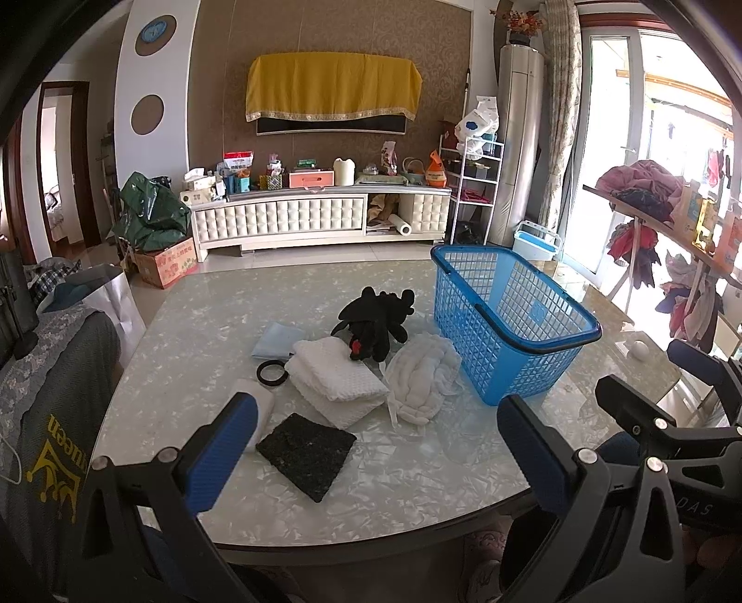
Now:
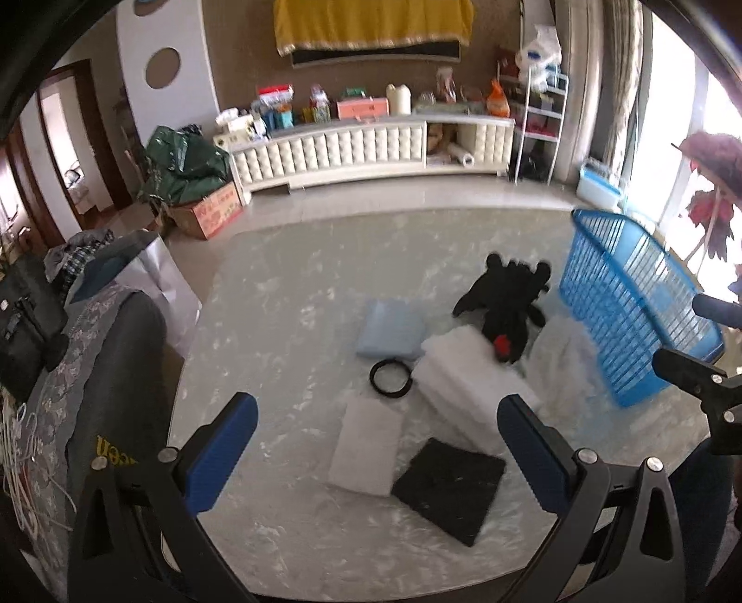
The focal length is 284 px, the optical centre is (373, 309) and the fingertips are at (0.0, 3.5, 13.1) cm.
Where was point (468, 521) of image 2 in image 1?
[315, 479]
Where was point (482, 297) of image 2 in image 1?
[349, 317]
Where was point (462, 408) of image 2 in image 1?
[318, 392]
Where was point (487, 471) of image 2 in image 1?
[336, 440]
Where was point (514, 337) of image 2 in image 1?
[369, 343]
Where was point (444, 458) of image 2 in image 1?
[299, 427]
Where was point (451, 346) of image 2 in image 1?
[316, 348]
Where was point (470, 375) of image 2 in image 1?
[325, 367]
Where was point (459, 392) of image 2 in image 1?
[315, 379]
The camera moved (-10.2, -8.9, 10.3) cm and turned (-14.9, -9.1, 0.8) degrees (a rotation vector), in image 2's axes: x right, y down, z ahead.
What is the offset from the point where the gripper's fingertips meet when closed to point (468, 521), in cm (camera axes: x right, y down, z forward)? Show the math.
Same point in image 1: (315, 479)
Lens distortion: too large to triangulate
Depth ~ 19.9 cm
Right of the camera ~ 8.8 cm
Down from the camera ~ 19.8 cm
From the fingertips = (right, down, depth) - fingertips = (8.8, 19.8, 19.9) - (0.0, 3.5, 13.1) = (8.8, 16.3, 6.8) cm
Between the fingers? no
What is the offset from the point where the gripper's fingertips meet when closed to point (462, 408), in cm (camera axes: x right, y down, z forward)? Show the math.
Same point in image 1: (318, 392)
Lens distortion: too large to triangulate
Depth ~ 26.5 cm
Right of the camera ~ 9.0 cm
Down from the camera ~ 10.1 cm
From the fingertips = (right, down, depth) - fingertips = (9.0, 10.1, 26.5) - (0.0, 3.5, 13.1) = (9.0, 6.6, 13.4) cm
Between the fingers? no
